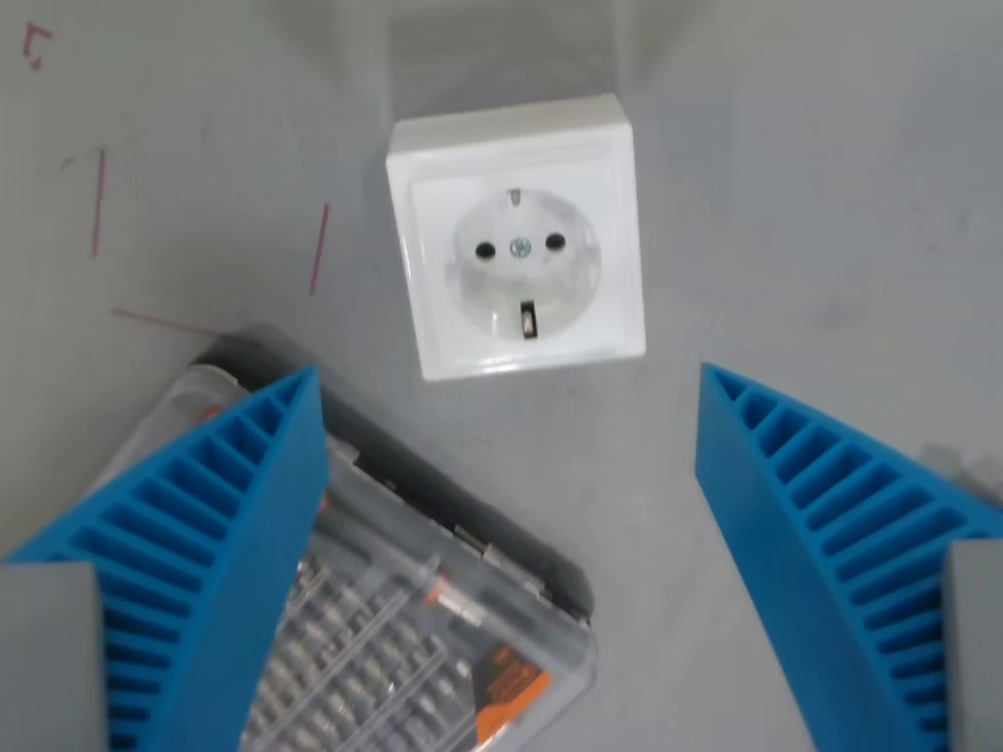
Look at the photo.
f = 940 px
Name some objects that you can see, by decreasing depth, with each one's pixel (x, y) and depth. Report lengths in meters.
clear plastic case: [395, 632]; 0.324 m
white power socket: [517, 226]; 0.252 m

